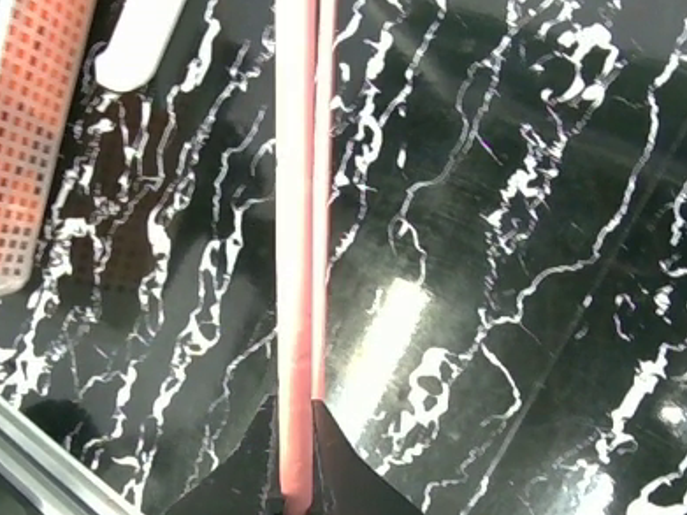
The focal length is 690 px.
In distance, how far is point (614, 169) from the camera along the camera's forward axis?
14.58 inches

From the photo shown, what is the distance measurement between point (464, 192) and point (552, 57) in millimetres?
85

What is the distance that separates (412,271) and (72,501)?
30.6cm

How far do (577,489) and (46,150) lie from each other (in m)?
0.424

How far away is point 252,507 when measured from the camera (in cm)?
8.2

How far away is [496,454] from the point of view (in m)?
0.373

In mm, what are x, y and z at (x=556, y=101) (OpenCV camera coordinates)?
(114, -84, 387)

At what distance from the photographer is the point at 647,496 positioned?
341 millimetres

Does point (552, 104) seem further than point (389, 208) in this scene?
No

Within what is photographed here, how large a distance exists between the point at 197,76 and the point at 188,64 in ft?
0.043

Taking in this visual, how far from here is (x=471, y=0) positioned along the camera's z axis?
414 millimetres

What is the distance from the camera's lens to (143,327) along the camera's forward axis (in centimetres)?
47.9

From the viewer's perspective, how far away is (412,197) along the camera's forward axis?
412 mm

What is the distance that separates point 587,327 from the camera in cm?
36.4

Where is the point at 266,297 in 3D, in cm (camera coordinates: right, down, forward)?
(-5.0, 2.6, 44.1)

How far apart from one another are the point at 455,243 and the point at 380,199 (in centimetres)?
5.4

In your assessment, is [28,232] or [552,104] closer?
[552,104]

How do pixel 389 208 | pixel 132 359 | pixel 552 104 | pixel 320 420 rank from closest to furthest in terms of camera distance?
pixel 320 420 → pixel 552 104 → pixel 389 208 → pixel 132 359

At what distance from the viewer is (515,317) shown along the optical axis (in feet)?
1.243

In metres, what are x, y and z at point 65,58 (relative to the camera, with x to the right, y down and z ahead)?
(-0.202, -0.144, 0.503)

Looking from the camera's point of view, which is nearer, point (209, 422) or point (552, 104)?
point (552, 104)

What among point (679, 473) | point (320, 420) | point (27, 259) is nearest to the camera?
point (320, 420)

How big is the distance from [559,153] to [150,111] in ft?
0.933
